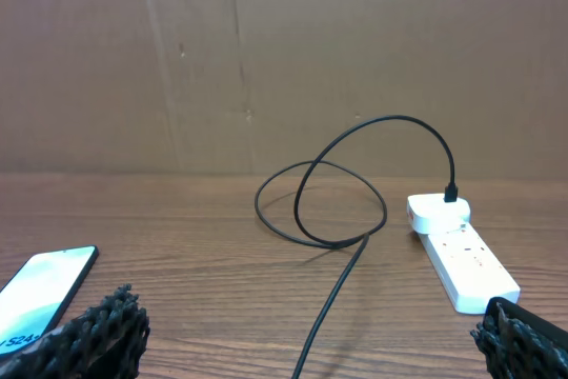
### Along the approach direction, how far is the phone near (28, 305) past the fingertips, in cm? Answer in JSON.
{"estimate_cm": 18.6}

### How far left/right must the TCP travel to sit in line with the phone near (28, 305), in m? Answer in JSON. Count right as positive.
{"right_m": -0.292}

